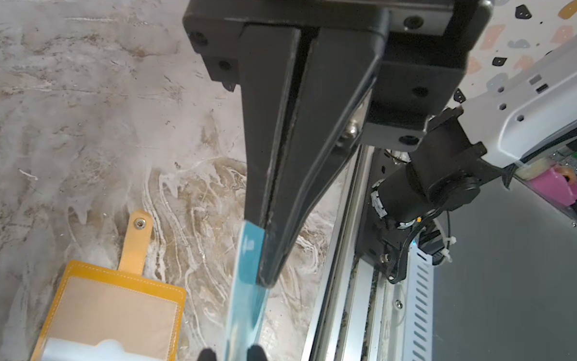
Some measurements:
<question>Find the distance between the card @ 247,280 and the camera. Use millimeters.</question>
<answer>About 103 millimetres</answer>
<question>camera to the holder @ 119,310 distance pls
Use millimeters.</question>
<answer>About 250 millimetres</answer>
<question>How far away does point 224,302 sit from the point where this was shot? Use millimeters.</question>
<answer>About 310 millimetres</answer>
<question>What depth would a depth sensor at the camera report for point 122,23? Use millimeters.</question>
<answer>About 419 millimetres</answer>
